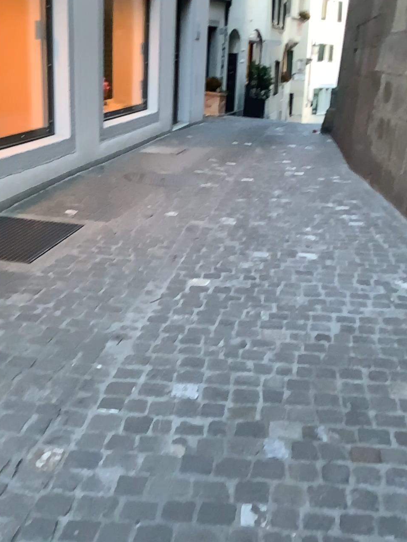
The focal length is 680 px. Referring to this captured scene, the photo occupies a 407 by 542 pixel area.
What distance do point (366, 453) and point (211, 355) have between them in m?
0.83

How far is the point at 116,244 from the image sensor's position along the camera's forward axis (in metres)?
4.09

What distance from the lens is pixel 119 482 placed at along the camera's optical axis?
1.95 m

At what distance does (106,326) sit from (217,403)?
31.2 inches

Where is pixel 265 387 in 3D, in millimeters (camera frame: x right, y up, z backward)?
(227, -426, -2467)

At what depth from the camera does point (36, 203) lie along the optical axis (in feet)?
16.3

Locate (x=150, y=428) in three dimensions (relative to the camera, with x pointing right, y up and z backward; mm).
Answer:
(-171, -516, -2213)

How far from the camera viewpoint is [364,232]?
448 cm

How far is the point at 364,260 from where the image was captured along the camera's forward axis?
12.7 ft

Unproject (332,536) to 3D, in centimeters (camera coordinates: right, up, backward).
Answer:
(33, -68, -172)

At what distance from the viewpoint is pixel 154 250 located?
13.1 feet

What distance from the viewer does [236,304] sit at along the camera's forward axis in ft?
10.5

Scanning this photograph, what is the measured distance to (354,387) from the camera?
8.09 feet

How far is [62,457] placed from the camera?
2.06 meters
